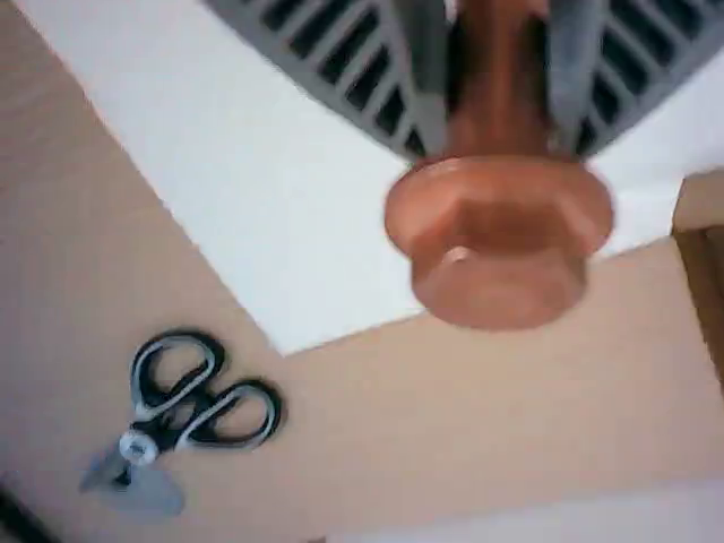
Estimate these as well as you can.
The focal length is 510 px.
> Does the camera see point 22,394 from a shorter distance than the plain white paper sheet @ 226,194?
no
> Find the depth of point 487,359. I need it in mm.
That's 282 millimeters.
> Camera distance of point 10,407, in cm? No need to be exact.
I'd estimate 35 centimeters.
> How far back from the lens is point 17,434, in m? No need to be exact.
It's about 0.35 meters away.
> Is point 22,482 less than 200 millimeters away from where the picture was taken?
no
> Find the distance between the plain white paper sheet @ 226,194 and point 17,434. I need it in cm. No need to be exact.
Straight line: 24 centimeters.
